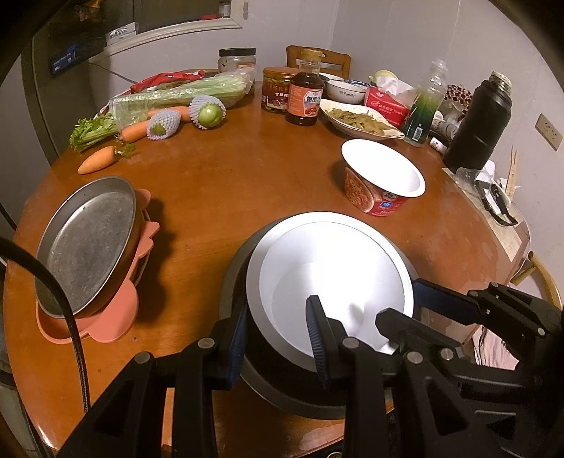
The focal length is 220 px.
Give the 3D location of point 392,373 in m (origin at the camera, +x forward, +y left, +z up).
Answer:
(0.062, -0.042, -0.048)

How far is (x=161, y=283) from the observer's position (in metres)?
0.167

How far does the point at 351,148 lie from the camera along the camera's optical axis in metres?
0.233

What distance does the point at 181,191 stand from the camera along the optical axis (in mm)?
232

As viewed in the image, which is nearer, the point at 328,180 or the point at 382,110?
the point at 328,180

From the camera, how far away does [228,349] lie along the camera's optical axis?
0.077 m

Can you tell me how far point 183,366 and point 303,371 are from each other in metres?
0.064

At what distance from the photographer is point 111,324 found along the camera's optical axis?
3.75 inches

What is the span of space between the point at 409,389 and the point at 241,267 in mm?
114

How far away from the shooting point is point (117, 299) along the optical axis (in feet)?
0.345

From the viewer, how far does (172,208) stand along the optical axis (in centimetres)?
21.6

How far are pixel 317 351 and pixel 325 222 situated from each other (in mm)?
89

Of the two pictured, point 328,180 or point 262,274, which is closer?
point 262,274

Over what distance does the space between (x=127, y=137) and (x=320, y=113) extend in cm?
40.6

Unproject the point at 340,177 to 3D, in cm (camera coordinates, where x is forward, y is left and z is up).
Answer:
(27.6, -8.2, 9.3)

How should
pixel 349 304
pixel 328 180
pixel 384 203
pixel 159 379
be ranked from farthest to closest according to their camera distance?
pixel 328 180 > pixel 384 203 > pixel 349 304 > pixel 159 379

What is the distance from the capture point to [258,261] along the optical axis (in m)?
0.127
